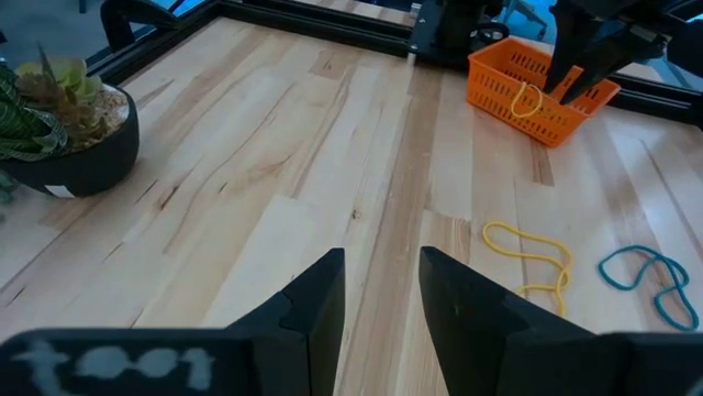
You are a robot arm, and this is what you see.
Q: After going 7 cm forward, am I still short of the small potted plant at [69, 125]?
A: yes
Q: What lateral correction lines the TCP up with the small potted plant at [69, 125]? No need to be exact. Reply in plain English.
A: Taken left-right from the claw, the small potted plant at [69, 125] is located 20 cm to the left.
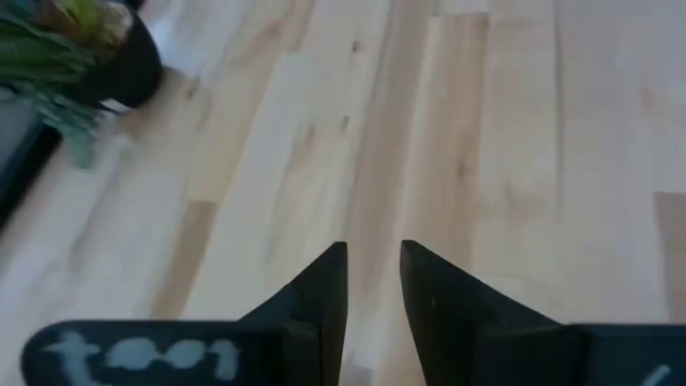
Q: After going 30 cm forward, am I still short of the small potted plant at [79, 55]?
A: no
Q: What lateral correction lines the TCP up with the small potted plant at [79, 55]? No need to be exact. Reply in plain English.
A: Taken left-right from the claw, the small potted plant at [79, 55] is located 22 cm to the left.
